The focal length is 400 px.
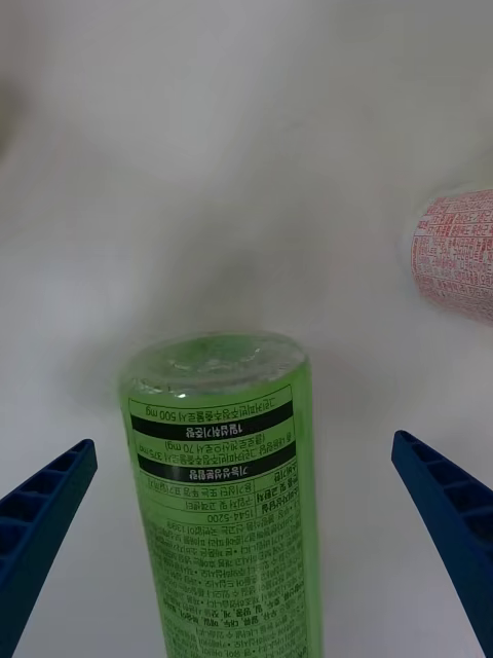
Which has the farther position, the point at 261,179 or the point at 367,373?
the point at 367,373

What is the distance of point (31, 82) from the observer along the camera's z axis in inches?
5.47

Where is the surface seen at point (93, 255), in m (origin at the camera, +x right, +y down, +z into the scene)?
(-0.058, -0.029, 0.155)

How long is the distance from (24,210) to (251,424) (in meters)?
0.12

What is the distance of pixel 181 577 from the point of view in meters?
0.12

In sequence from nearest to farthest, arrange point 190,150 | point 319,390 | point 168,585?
1. point 168,585
2. point 190,150
3. point 319,390

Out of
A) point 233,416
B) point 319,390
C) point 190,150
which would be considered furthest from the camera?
point 319,390

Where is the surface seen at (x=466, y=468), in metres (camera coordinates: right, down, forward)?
(0.108, 0.067, 0.194)

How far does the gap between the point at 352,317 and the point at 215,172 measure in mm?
81

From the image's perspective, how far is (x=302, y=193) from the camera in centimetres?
15.6

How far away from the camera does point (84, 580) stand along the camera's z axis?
0.623 ft

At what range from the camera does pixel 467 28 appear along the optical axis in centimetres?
14.7

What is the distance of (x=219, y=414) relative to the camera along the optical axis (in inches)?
4.21

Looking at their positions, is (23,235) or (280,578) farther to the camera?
(23,235)

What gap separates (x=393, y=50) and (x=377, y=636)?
0.909ft

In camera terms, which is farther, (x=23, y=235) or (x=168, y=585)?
(x=23, y=235)

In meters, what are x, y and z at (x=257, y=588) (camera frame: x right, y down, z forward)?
(0.004, 0.079, 0.122)

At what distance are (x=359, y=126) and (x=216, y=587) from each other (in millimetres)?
167

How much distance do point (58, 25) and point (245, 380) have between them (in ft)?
0.45

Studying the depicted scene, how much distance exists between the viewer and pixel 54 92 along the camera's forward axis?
0.14 metres

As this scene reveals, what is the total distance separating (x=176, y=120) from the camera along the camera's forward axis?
0.479 feet

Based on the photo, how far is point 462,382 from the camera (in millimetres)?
182
